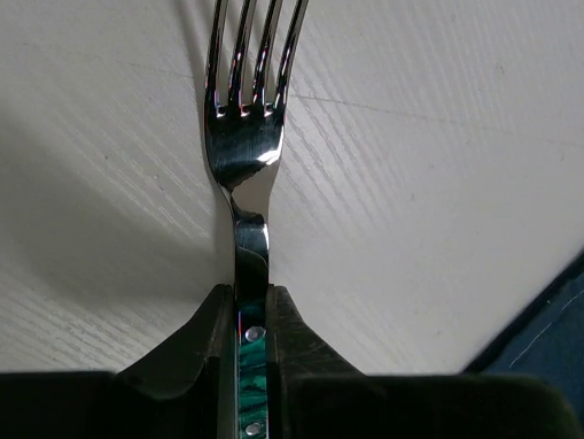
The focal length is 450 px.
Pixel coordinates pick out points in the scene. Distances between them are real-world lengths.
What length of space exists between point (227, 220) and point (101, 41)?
2.32 inches

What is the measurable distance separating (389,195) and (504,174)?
0.056 metres

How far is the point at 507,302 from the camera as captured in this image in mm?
219

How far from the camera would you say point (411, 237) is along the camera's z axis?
17.5 cm

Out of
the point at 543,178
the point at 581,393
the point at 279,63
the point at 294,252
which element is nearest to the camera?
the point at 279,63

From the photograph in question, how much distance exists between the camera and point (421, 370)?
0.211 meters

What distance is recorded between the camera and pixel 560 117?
0.611ft

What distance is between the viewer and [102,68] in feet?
0.357

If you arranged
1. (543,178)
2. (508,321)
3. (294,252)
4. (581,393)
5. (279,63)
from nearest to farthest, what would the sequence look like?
(279,63) → (294,252) → (543,178) → (508,321) → (581,393)

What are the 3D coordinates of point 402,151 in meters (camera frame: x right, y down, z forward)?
(0.038, -0.023, 0.158)

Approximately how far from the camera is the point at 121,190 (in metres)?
0.121

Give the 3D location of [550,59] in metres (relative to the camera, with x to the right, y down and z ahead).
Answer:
(0.095, -0.059, 0.172)

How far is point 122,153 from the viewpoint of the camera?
118 millimetres

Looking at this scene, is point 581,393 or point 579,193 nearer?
point 579,193

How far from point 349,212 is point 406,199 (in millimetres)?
25

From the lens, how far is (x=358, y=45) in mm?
137

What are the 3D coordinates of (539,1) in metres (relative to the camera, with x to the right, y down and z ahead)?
(0.084, -0.074, 0.160)

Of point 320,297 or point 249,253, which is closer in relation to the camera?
point 249,253

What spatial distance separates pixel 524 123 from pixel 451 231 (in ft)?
0.162

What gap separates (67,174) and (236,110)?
1.84 inches

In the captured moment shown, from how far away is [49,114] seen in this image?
107mm

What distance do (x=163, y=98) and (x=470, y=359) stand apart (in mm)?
193

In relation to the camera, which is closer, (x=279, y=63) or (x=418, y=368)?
(x=279, y=63)
